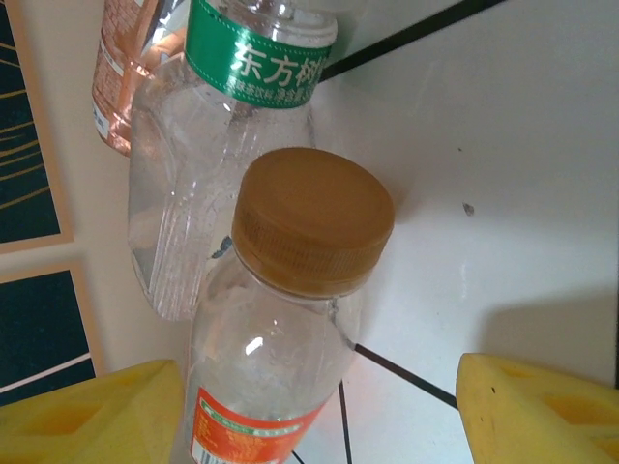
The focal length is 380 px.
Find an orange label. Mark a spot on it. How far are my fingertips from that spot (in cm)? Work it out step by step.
Where the fingertips would meet: at (317, 376), depth ≈ 9.3 cm
Orange label: at (228, 437), depth ≈ 13.0 cm
Forward = object depth - fingertip depth = 13.0 - 9.3 = 3.7 cm
Right of the fingertips ≈ -3.0 cm
Down from the fingertips ≈ 3.5 cm
Straight-line distance = √(forward² + right² + down²) = √(3.7² + (-3.0)² + 3.5²) = 5.9 cm
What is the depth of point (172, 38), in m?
0.130
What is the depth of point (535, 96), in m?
0.073
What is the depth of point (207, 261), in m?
0.140
